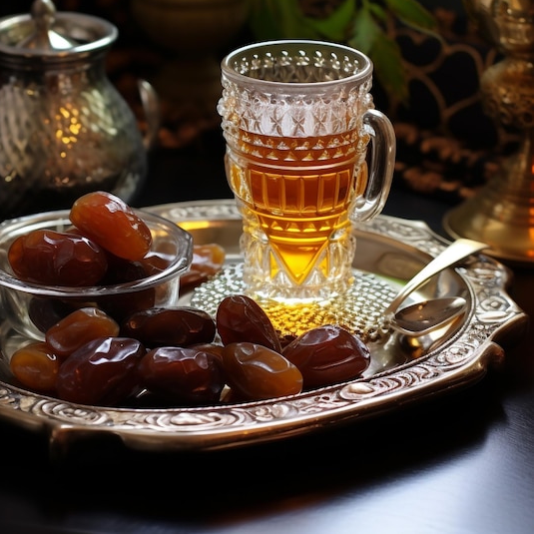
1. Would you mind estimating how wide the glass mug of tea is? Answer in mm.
I'd estimate 79 millimeters.
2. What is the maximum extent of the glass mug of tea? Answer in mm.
It comes to about 138 millimeters.
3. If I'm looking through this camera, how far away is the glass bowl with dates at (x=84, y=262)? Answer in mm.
It's about 753 millimeters away.
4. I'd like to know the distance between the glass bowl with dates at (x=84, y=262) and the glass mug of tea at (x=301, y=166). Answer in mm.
Close to 115 millimeters.
